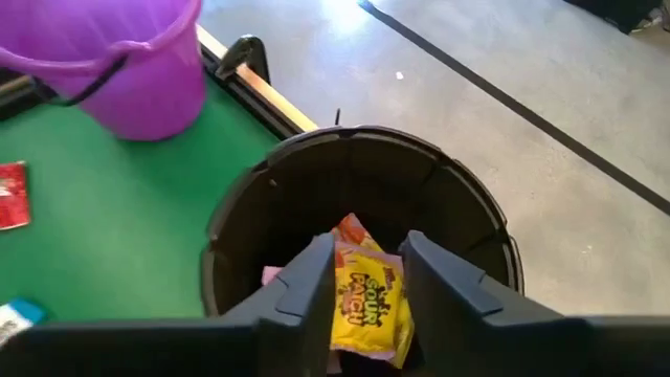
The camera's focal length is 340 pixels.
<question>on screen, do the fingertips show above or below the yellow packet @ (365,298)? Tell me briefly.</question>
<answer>In the photo, the fingertips are above the yellow packet @ (365,298).</answer>
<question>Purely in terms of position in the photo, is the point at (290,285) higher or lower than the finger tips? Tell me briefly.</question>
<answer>The point at (290,285) is lower in the photo.</answer>
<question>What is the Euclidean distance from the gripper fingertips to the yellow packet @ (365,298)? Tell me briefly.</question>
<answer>Around 0.166 metres to the yellow packet @ (365,298).</answer>
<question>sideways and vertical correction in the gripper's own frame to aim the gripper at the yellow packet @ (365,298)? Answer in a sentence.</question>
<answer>The gripper should go 0.008 metres right and 0.115 metres down.</answer>
